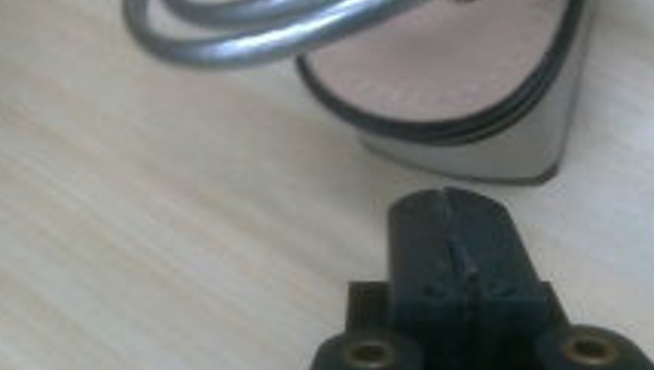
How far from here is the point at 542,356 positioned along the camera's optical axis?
69mm

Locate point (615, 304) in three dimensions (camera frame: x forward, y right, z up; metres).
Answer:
(0.140, 0.063, -0.026)

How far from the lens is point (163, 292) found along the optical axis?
0.593 ft

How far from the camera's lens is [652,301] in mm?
138

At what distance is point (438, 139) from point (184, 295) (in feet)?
0.305

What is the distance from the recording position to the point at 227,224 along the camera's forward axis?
17.8cm

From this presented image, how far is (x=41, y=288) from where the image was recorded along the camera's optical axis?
19.5 cm

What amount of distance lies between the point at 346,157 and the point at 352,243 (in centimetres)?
2.2

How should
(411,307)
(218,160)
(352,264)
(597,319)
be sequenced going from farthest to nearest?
(218,160), (352,264), (597,319), (411,307)

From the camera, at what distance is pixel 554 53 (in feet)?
0.358

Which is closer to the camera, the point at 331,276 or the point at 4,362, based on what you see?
the point at 331,276

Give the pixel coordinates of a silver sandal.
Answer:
[429, 1]

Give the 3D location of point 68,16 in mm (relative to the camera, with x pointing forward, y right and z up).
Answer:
(216, -80, 53)

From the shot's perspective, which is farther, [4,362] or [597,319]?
[4,362]

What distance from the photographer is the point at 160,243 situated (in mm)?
185

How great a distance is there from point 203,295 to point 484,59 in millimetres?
100

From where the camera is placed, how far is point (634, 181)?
0.145 m
